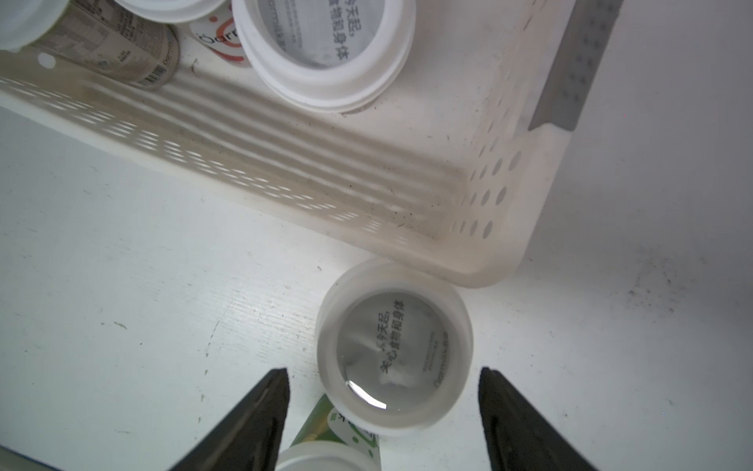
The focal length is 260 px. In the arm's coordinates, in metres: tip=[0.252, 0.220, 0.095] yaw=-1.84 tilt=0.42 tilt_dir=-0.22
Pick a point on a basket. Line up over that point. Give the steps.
Basket: pixel (422, 177)
Where the gripper would land: (383, 304)
Error right in the image: about 0.026 m
Error up in the image: about 0.083 m
Image right, in the arm's axes = (cos(yaw), sin(yaw)) = (cos(-1.84), sin(-1.84)) = (-0.266, -0.964)
Image up, in the arm's axes = (-sin(yaw), cos(yaw)) = (0.964, -0.266)
Move = error right * image right + error up * image up = 0.026 * (-0.266, -0.964) + 0.083 * (0.964, -0.266) = (0.073, -0.047) m
New position = tip + move = (0.252, 0.220) + (0.073, -0.047) = (0.325, 0.173) m
Length of the move = sqrt(0.073^2 + (-0.047)^2) = 0.087 m
Lined up already (within 0.02 m)? 0.087 >= 0.02, so no
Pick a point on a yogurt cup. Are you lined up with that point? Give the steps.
Yogurt cup: pixel (330, 444)
Where the gripper would land: (383, 304)
Error right in the image: about -0.025 m
Error up in the image: about -0.045 m
Image right, in the arm's axes = (cos(yaw), sin(yaw)) = (cos(-1.84), sin(-1.84)) = (-0.266, -0.964)
Image up, in the arm's axes = (-sin(yaw), cos(yaw)) = (0.964, -0.266)
Move = error right * image right + error up * image up = -0.025 * (-0.266, -0.964) + (-0.045) * (0.964, -0.266) = (-0.037, 0.036) m
New position = tip + move = (0.252, 0.220) + (-0.037, 0.036) = (0.215, 0.256) m
Length of the move = sqrt((-0.037)^2 + 0.036^2) = 0.052 m
Lined up (within 0.02 m)? 0.052 >= 0.02, so no
